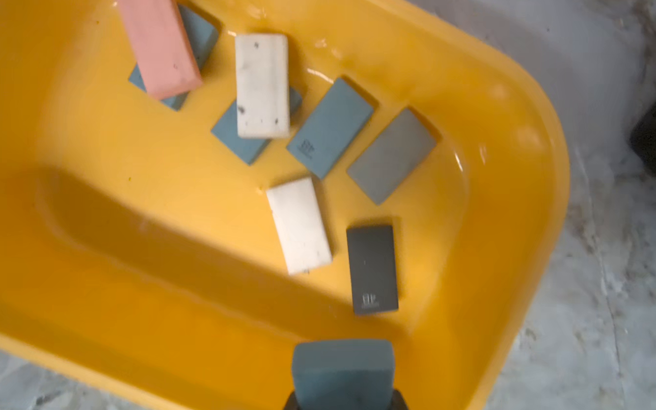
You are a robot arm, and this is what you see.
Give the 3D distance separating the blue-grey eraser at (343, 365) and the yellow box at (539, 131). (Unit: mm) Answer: I get 107 mm.
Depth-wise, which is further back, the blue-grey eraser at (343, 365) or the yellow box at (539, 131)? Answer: The yellow box is more distant.
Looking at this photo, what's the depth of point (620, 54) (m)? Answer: About 0.183 m.
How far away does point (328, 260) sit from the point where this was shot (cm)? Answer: Depth: 17.8 cm.
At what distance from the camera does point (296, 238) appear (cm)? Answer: That's 17.7 cm.
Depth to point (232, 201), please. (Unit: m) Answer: Point (232, 201) sits about 0.185 m away.
